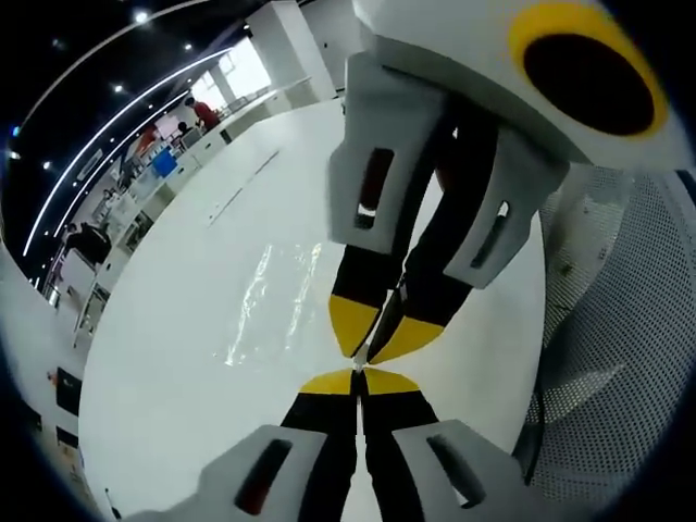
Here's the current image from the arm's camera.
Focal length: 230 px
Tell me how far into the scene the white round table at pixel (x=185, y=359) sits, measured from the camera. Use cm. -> Around 24.7cm.
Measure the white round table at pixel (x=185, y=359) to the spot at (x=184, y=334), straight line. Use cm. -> Straight line: 4.6cm.
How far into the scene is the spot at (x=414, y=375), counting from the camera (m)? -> It's 0.169m away.
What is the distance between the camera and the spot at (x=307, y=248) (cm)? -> Its depth is about 29.5cm.
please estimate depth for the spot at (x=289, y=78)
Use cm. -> It's 334.7cm away.
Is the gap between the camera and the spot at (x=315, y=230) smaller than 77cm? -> yes
